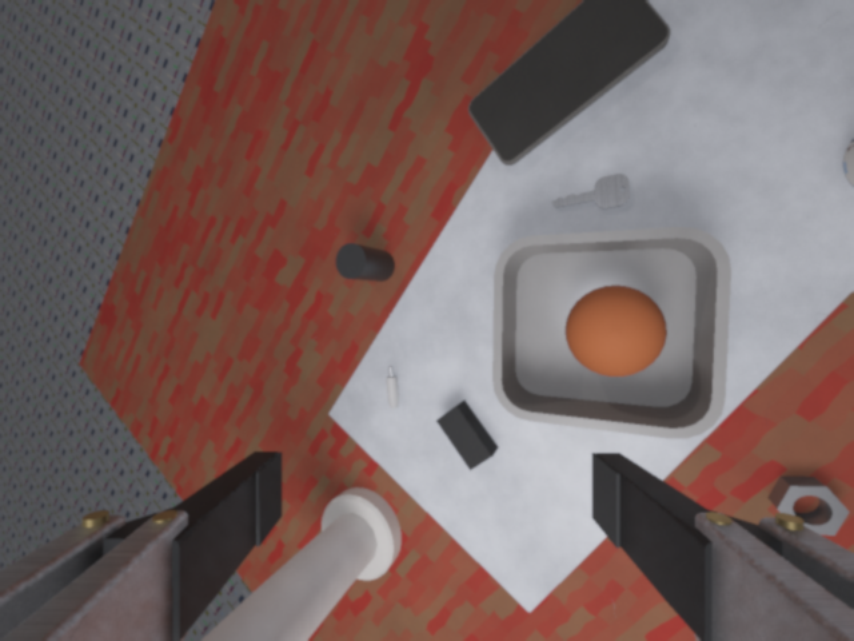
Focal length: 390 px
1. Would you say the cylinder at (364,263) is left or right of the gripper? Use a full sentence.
For alignment with the cylinder at (364,263), the direction of travel is left.
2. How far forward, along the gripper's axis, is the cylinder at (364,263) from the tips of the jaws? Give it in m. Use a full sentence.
To be level with the cylinder at (364,263), the gripper must still advance 0.212 meters.
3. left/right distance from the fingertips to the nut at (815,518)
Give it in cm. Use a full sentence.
Taken left-right from the claw, the nut at (815,518) is located 26.1 centimeters to the right.
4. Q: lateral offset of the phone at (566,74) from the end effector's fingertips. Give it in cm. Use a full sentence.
To line the gripper up with the phone at (566,74), it needs to move 10.8 centimeters to the right.
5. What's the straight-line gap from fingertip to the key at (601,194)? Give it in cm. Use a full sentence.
The distance from the fingertips to the key at (601,194) is 27.5 centimeters.
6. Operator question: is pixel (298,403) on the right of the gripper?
no
